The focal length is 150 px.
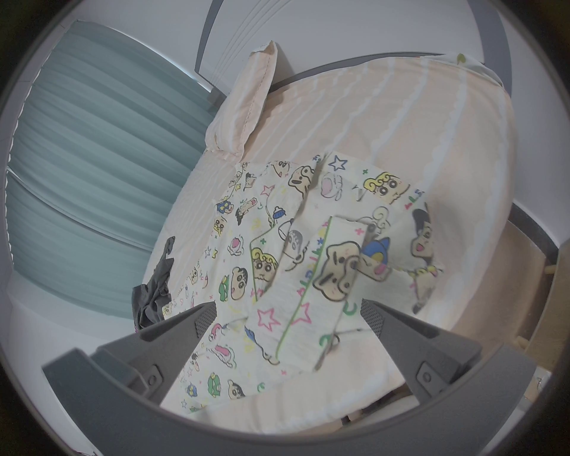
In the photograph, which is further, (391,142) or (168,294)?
(168,294)

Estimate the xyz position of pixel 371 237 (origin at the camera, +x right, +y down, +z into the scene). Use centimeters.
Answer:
(9.0, 0.9, 14.6)

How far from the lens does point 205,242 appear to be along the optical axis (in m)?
0.377

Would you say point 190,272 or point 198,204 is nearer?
point 190,272

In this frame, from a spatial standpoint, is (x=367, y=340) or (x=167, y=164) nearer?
(x=367, y=340)

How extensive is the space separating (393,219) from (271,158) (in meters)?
0.282

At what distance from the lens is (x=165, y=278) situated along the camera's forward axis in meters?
0.519

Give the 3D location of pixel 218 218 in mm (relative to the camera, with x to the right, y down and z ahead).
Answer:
(-151, -23, 332)

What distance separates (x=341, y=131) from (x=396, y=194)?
0.516 feet

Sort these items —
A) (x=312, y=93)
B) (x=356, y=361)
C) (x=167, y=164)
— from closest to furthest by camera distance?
(x=356, y=361)
(x=312, y=93)
(x=167, y=164)

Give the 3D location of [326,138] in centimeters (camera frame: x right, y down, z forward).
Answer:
(7.4, -16.0, 24.6)

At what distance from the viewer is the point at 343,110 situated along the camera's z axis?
24.2 cm

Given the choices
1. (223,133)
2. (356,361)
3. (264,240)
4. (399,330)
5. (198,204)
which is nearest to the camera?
(399,330)

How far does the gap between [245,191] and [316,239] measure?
21.1 centimetres

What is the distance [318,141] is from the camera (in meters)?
0.254

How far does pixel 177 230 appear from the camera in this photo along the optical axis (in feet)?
2.188

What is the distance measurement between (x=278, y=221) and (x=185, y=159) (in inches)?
61.12

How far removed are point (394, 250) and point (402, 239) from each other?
0.012 metres

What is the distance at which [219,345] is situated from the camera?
8.25 inches

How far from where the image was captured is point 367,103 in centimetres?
21.0

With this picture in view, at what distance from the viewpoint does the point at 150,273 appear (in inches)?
36.27

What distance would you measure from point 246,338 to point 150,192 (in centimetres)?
166.8

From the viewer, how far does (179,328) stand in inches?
2.11
